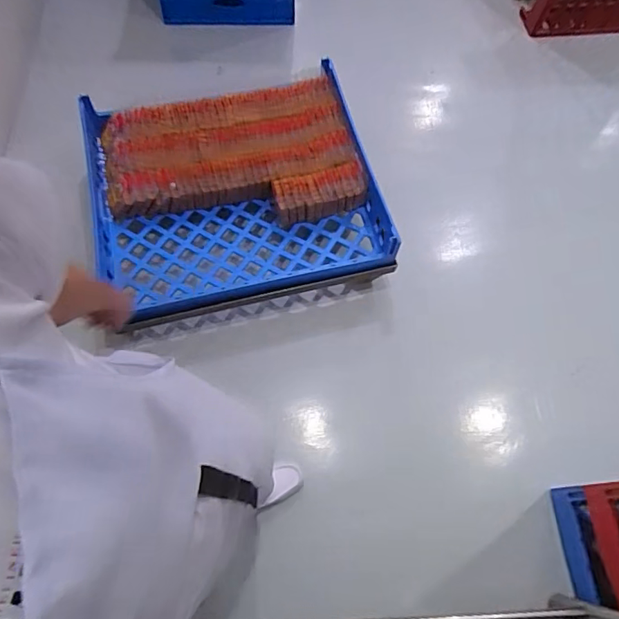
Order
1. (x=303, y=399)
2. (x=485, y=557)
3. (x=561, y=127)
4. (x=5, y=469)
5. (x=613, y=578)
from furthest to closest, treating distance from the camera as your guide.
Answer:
(x=561, y=127), (x=303, y=399), (x=485, y=557), (x=613, y=578), (x=5, y=469)

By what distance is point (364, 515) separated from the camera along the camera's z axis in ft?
4.071

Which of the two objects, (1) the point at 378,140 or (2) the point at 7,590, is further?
(1) the point at 378,140

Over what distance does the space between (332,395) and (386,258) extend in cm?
40.3

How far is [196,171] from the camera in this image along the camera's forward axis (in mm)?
1384

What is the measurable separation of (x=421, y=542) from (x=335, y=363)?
1.627 feet

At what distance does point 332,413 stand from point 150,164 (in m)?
0.858

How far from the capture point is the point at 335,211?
1387 millimetres

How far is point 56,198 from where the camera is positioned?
2.041 metres

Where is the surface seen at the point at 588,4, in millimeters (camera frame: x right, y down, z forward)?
(1058, -1156, 1869)

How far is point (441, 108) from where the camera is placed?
183.6 cm

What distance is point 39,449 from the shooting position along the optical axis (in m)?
0.194

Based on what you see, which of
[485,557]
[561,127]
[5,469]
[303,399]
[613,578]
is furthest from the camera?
[561,127]

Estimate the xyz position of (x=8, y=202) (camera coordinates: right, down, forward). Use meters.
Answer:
(-1.229, -0.438, 2.003)

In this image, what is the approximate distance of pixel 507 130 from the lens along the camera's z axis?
185.4 cm

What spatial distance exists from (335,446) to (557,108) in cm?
150.5

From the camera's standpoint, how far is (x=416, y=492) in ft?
4.133

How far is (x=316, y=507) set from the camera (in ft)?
4.128

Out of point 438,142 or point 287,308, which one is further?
point 438,142

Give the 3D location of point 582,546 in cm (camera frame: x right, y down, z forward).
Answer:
(63.0, 54.7, 114.3)

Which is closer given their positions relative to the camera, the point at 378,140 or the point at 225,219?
the point at 225,219

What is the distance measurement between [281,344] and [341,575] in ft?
1.943

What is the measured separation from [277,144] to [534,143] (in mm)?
1026
